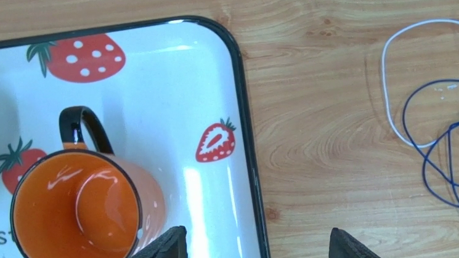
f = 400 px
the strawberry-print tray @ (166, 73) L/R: left
